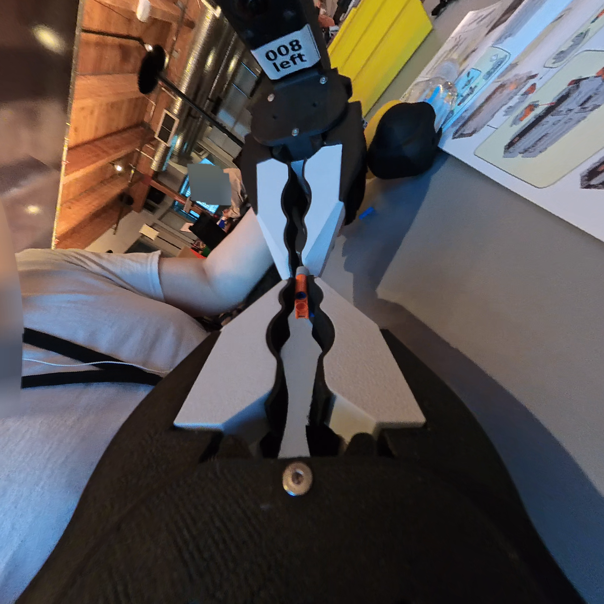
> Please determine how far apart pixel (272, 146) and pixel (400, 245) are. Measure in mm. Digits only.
120
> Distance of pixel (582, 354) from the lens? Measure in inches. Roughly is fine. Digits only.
3
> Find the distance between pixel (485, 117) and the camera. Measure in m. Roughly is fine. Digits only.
0.17
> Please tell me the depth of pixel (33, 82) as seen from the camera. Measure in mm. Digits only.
2214
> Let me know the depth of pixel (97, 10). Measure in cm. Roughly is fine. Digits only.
343
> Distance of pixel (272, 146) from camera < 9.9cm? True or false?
False.
